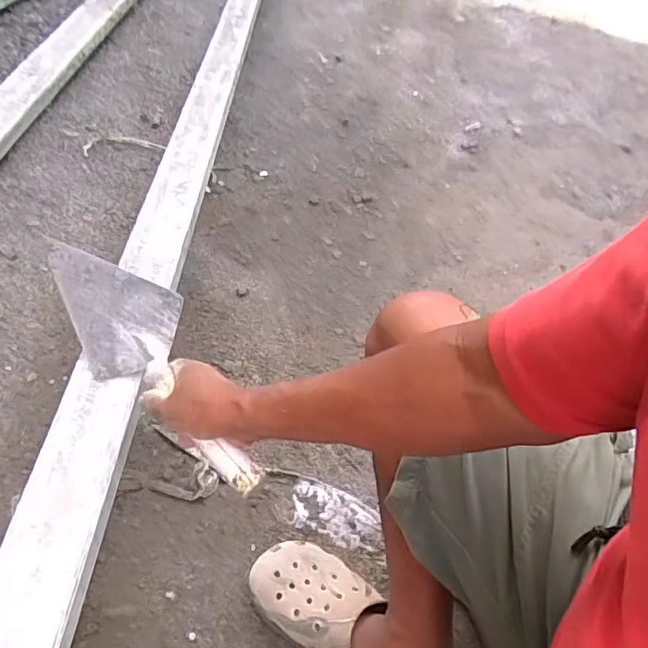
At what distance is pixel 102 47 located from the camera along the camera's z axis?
5.239 ft

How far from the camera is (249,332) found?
0.976 meters

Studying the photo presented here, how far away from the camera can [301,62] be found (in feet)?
5.516

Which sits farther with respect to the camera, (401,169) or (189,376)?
(401,169)

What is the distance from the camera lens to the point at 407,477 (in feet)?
1.734

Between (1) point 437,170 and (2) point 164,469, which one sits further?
(1) point 437,170

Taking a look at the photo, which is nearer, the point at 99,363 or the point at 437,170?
the point at 99,363

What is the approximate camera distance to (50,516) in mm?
510

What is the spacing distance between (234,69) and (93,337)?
2.953 feet

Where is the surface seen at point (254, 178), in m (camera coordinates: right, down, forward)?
(-0.166, -0.346, 1.275)

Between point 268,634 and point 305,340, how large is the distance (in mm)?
481

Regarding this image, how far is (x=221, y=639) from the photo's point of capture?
654 mm

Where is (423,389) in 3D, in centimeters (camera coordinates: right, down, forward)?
(7.2, 4.8, 39.0)

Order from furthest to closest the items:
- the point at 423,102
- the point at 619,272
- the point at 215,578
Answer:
the point at 423,102, the point at 215,578, the point at 619,272

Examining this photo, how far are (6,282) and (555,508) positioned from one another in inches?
36.75

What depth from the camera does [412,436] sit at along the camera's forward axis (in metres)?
0.406

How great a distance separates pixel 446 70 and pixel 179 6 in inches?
37.57

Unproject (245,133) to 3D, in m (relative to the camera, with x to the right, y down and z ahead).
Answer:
(-0.202, -0.491, 1.384)

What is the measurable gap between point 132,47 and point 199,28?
23.7cm

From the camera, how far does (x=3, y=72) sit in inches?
51.59

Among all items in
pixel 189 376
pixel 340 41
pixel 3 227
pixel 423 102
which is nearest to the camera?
pixel 189 376

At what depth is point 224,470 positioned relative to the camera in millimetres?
527

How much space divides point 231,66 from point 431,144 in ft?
1.765
